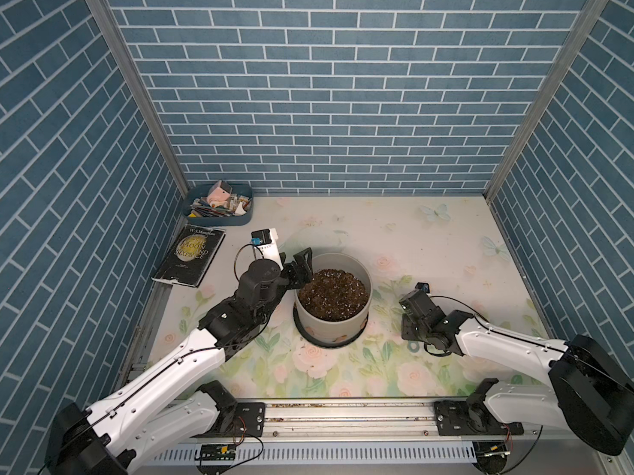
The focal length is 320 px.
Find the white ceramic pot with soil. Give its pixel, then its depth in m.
(335, 307), 0.827 m
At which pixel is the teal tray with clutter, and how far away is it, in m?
(219, 202), 1.130 m
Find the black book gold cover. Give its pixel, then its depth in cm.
(190, 254), 103.5 cm
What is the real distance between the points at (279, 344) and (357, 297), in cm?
25.3
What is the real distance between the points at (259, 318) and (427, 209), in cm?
82.3
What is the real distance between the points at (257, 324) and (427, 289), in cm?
46.5
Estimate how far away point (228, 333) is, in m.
0.522
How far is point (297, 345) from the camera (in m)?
0.869
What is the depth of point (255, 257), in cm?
62.1
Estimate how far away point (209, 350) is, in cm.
49.5
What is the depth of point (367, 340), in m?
0.878
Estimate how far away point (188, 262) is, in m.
1.019
